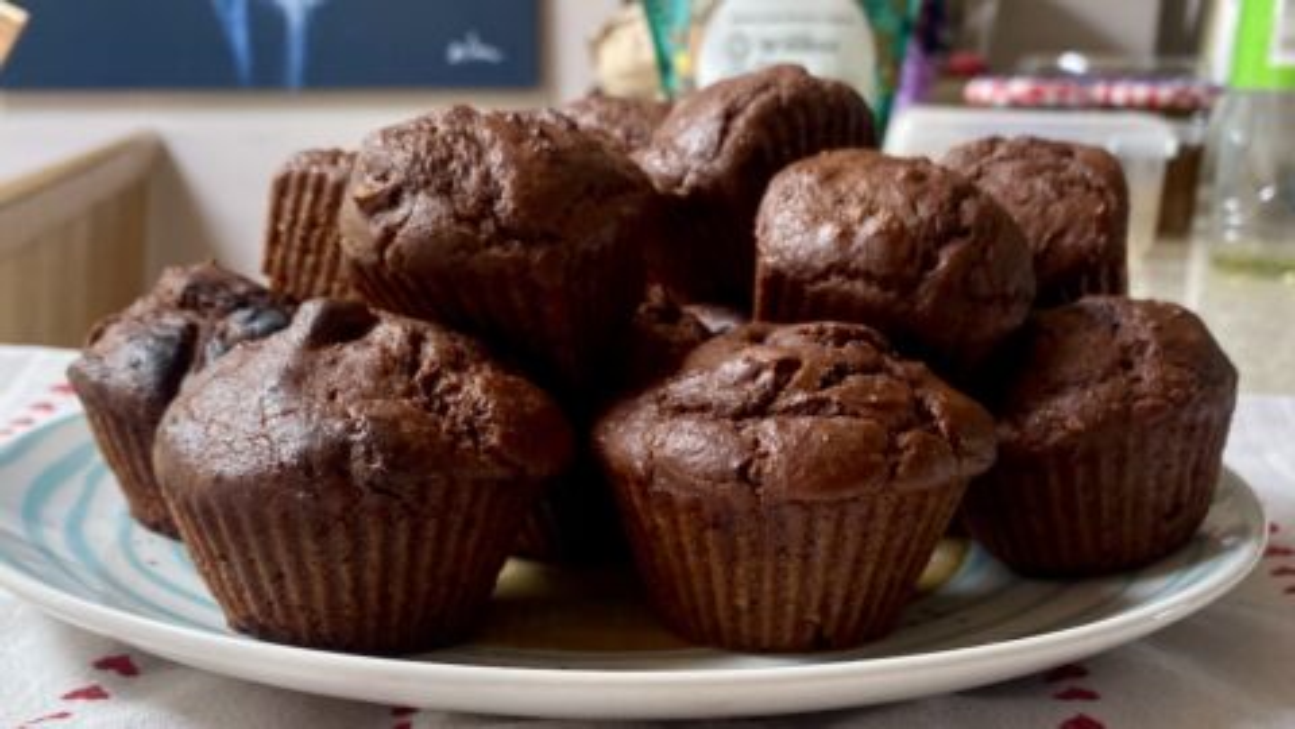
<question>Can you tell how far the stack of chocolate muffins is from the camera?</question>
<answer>419 millimetres.</answer>
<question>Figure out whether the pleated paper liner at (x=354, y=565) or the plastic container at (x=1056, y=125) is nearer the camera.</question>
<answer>The pleated paper liner.</answer>
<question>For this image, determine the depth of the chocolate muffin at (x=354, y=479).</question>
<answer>389 millimetres.</answer>
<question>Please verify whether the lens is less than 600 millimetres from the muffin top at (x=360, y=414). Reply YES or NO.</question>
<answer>YES.</answer>
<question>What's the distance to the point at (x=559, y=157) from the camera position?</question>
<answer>425 millimetres.</answer>
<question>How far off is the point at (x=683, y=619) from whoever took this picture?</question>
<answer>420 millimetres.</answer>
